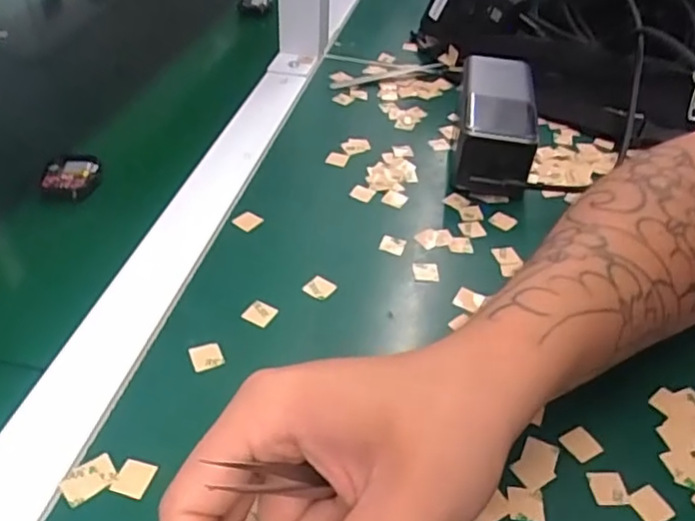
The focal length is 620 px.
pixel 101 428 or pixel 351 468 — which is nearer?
pixel 351 468

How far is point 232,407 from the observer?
19.6 centimetres

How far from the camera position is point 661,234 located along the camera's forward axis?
292 millimetres

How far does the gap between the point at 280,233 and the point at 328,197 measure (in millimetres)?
54

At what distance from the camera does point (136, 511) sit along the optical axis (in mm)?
256

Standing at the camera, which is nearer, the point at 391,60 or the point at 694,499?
the point at 694,499

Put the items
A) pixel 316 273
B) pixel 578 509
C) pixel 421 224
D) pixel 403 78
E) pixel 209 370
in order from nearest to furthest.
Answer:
1. pixel 578 509
2. pixel 209 370
3. pixel 316 273
4. pixel 421 224
5. pixel 403 78

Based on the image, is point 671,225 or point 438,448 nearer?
point 438,448

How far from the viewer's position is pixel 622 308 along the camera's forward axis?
0.874 ft

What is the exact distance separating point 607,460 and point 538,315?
10.0 centimetres

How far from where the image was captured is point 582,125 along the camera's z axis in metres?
0.52

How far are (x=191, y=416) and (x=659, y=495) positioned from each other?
217 millimetres

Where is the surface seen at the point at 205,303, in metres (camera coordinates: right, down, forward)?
(-0.080, 0.024, 0.347)

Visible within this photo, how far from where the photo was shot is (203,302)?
1.140ft

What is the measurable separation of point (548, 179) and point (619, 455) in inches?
9.20

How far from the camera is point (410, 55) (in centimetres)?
62.6

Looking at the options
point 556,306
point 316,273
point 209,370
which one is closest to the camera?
point 556,306

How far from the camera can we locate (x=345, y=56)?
0.62m

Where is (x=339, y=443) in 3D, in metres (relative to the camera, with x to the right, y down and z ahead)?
(-0.003, 0.057, 0.191)

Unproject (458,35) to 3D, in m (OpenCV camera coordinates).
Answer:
(0.105, -0.213, 0.583)

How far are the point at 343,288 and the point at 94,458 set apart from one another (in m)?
0.16

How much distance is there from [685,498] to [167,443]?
0.23 meters

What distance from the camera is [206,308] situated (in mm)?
344
